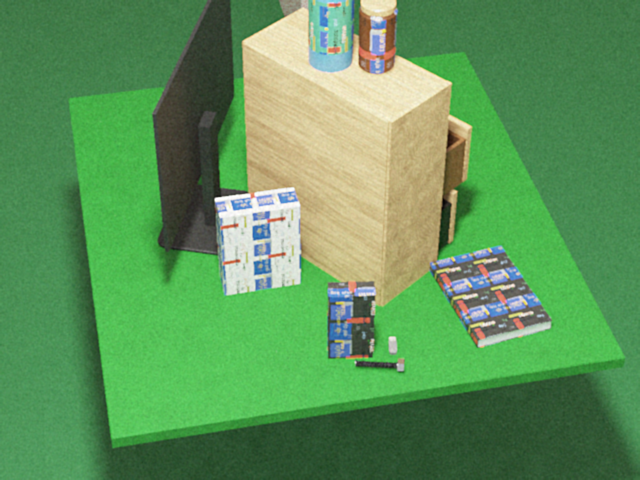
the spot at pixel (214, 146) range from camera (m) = 2.9
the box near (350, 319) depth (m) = 2.6
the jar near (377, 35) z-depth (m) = 2.5
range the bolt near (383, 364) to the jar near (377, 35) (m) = 0.6
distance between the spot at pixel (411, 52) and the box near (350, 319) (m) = 2.2
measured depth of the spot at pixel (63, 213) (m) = 4.0
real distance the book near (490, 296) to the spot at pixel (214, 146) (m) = 0.7
